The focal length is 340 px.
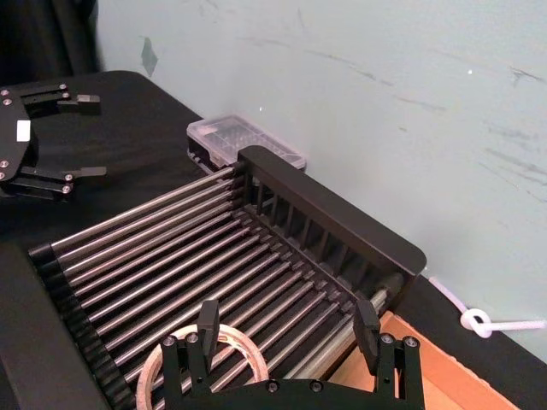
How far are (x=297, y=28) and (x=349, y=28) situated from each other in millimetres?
70

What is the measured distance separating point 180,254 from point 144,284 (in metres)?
0.045

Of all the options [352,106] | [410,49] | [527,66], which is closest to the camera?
[527,66]

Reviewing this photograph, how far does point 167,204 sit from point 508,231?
0.304 meters

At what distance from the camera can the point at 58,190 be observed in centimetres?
25.2

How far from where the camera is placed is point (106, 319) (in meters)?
0.285

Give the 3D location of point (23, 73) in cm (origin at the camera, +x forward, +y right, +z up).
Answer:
(80.6, -60.9, 33.0)

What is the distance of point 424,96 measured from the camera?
11.30 inches

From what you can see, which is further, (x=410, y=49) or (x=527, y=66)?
(x=410, y=49)

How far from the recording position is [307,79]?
377 mm

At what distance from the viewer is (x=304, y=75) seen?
1.237 feet

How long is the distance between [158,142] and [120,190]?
0.412 ft

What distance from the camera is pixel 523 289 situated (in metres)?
0.290

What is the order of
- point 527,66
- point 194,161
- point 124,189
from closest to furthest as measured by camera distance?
1. point 527,66
2. point 124,189
3. point 194,161

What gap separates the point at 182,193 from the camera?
0.323 metres

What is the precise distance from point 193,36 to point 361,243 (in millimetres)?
429

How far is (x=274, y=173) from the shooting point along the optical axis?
333mm

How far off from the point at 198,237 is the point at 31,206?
0.202 meters

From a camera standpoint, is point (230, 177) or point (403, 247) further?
point (230, 177)

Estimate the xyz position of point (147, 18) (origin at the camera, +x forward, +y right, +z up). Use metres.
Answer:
(0.604, -0.232, 0.348)

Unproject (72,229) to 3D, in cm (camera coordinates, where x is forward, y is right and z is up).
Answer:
(36.7, -22.3, -2.1)

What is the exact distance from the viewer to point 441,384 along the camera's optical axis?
27.2 centimetres

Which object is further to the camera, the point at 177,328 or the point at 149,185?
the point at 149,185
